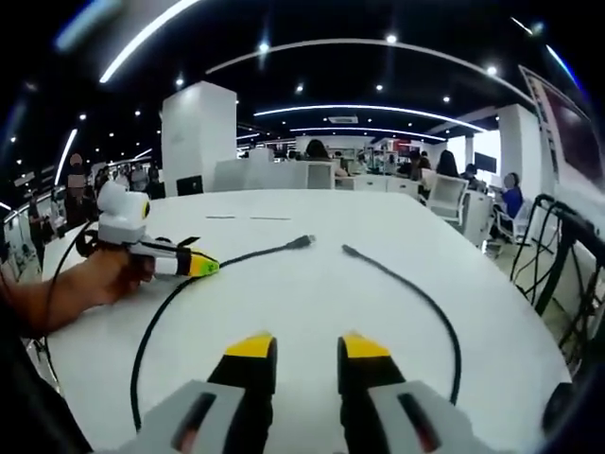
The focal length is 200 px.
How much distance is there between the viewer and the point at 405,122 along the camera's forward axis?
512.7cm

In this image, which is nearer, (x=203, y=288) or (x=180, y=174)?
(x=203, y=288)

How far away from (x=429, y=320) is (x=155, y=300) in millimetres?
325

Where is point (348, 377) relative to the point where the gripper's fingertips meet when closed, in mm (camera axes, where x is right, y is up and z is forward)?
(8, -7, -56)

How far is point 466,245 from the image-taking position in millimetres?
329

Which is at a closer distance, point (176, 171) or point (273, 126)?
point (176, 171)

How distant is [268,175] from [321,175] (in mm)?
643

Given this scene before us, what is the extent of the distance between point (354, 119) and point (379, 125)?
869 millimetres

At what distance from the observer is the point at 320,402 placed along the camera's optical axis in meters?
0.101

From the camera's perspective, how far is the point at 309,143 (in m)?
2.100

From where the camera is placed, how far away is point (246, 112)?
448.5cm

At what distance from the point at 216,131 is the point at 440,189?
3.319 m

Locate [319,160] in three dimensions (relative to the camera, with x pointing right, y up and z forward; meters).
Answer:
(0.157, 0.864, 2.053)

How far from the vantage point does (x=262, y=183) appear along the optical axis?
4.298 ft

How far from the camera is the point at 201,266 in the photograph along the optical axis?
0.239m

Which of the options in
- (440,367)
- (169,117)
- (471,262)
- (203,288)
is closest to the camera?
(440,367)

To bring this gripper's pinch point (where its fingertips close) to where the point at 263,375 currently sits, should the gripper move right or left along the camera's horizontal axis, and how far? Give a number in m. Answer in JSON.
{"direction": "left", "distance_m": 0.032}

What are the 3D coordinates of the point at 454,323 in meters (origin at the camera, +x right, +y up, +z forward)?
(0.157, -0.088, 0.151)

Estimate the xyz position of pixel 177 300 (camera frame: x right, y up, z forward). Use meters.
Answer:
(-0.159, -0.076, 0.202)

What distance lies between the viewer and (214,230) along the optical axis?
18.03 inches

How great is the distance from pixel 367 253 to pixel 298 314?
0.579 feet

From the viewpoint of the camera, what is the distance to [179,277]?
250 millimetres

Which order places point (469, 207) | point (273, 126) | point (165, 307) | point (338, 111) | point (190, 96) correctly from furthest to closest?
point (273, 126)
point (338, 111)
point (190, 96)
point (469, 207)
point (165, 307)

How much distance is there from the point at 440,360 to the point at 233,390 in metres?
0.158

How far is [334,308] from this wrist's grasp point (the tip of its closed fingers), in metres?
0.075

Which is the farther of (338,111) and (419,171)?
(338,111)

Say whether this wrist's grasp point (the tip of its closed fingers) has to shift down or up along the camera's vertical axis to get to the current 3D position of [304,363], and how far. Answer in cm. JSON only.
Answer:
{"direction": "down", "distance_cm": 4.3}
